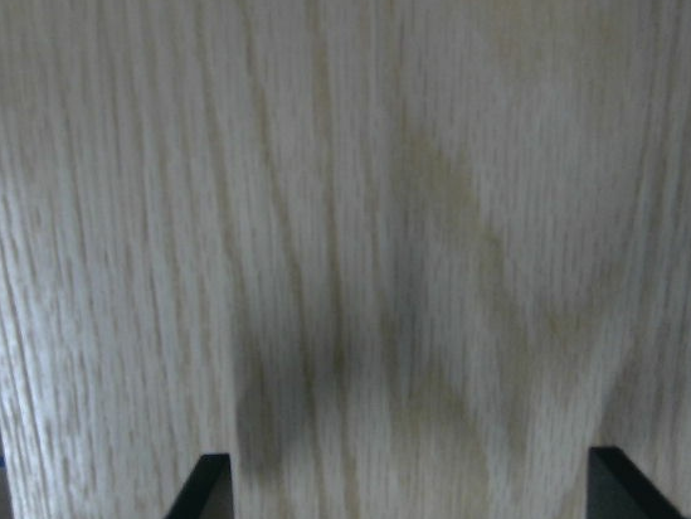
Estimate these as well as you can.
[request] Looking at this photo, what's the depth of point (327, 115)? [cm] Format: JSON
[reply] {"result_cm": 14.9}
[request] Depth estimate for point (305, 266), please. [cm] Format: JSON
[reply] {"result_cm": 15.6}
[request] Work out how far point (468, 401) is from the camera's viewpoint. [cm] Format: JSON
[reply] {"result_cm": 16.2}
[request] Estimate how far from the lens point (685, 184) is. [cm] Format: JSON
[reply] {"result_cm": 15.1}
